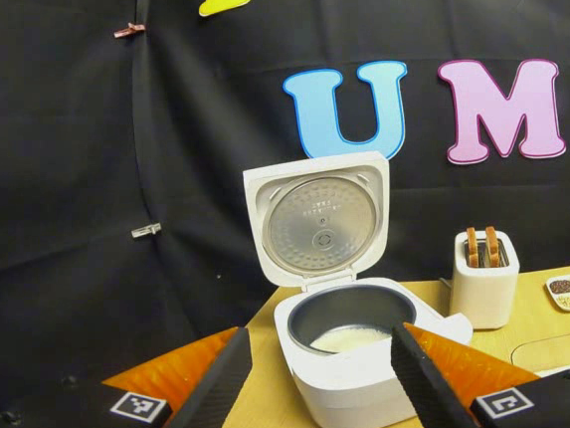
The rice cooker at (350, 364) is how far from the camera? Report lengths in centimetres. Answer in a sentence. The z-distance from the camera to the rice cooker at (350, 364) is 31.4 cm.
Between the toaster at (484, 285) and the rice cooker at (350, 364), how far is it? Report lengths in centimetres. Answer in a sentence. The Euclidean distance from the rice cooker at (350, 364) to the toaster at (484, 285) measures 31.8 cm.
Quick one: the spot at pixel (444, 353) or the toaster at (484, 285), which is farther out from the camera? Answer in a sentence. In terms of distance to the camera, between the toaster at (484, 285) and the spot at pixel (444, 353) the larger belongs to the toaster at (484, 285).
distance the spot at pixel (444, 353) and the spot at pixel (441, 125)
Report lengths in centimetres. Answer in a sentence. A straight line from the spot at pixel (444, 353) to the spot at pixel (441, 125) would be 75.1 cm long.
